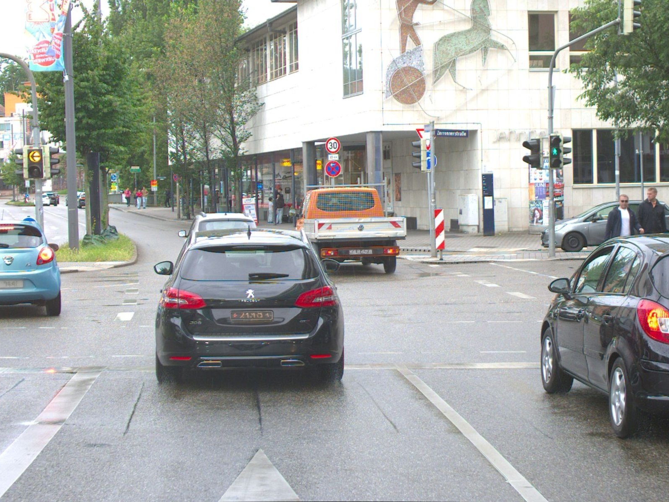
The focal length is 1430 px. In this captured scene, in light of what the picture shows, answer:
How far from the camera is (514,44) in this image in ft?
168

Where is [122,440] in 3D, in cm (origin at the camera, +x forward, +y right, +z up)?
(1037, -154, -136)

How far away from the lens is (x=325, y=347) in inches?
494

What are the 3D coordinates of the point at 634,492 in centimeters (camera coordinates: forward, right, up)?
(838, 175, -140)

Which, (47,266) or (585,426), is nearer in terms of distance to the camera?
(585,426)

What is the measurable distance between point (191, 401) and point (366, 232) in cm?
1843

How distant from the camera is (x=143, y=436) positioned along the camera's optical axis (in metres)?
10.5

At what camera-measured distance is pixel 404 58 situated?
50.2 metres

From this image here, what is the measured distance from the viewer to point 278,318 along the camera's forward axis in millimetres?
12506

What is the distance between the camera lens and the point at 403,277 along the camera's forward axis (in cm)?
3104

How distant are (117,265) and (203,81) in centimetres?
3994

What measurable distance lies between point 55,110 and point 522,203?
57.1 ft

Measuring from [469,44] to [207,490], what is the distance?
43.6 metres

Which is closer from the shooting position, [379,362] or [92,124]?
[379,362]

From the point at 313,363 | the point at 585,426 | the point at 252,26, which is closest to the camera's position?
the point at 585,426

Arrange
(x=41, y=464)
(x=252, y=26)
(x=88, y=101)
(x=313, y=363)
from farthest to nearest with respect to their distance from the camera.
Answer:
1. (x=252, y=26)
2. (x=88, y=101)
3. (x=313, y=363)
4. (x=41, y=464)

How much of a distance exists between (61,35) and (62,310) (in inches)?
777

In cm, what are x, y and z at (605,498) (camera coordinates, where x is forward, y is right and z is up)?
(819, 155, -140)

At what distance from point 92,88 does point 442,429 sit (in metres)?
33.3

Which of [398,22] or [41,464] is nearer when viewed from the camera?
[41,464]

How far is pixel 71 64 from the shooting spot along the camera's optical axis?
40331 mm

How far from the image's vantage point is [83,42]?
40.7 meters

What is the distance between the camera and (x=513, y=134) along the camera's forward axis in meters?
51.3
